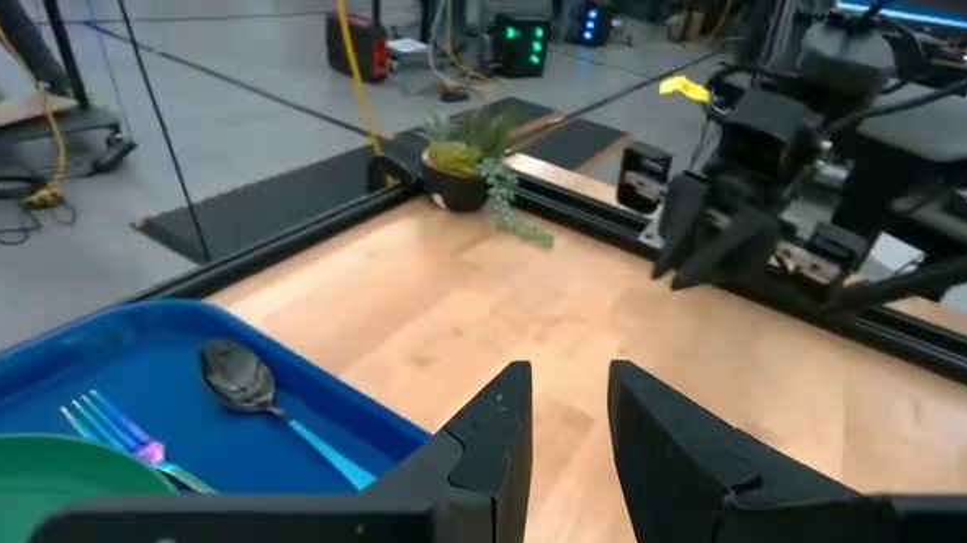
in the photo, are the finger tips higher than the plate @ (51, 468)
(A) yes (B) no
A
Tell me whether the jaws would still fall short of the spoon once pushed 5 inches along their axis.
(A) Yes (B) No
A
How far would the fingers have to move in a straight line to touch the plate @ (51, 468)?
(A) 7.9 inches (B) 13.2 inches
B
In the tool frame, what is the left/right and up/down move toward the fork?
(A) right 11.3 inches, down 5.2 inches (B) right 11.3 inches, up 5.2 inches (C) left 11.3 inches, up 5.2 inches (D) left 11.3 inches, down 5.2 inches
D
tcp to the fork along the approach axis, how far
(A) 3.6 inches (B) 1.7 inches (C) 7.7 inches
C
